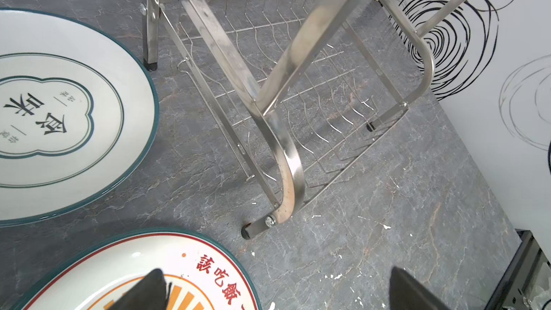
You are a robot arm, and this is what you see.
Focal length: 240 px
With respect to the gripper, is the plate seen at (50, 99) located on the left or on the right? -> From what I can see, left.
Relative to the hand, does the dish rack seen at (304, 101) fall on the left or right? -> Right, that's it.
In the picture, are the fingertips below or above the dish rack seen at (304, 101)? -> The fingertips appear below the dish rack seen at (304, 101) in the picture.
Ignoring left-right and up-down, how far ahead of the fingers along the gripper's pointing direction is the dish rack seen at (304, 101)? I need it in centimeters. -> Something like 33.1 cm.
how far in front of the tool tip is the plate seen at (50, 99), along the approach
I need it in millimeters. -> The plate seen at (50, 99) is 167 mm ahead.
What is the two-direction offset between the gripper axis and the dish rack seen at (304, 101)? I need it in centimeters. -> The gripper should go 4.7 cm right and 3.6 cm down.
